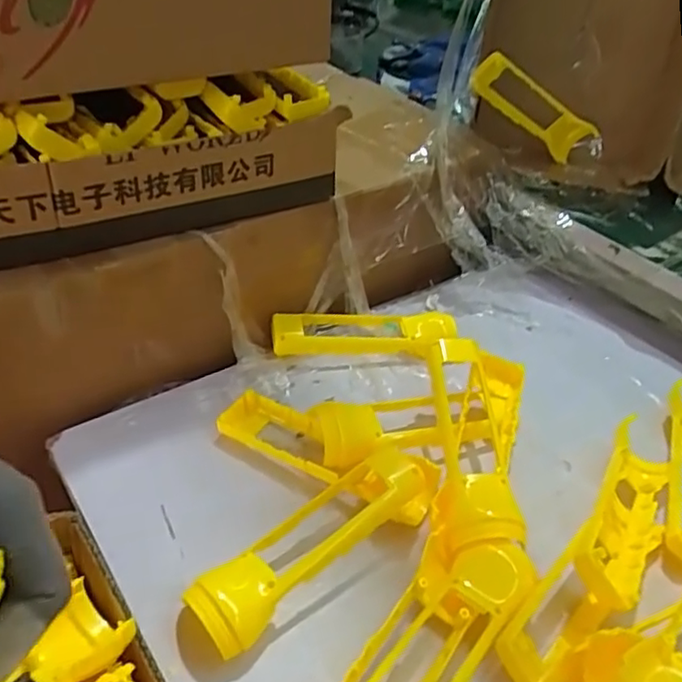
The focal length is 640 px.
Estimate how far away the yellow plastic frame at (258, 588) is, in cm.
40.0
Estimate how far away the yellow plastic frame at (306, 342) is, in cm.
56.8
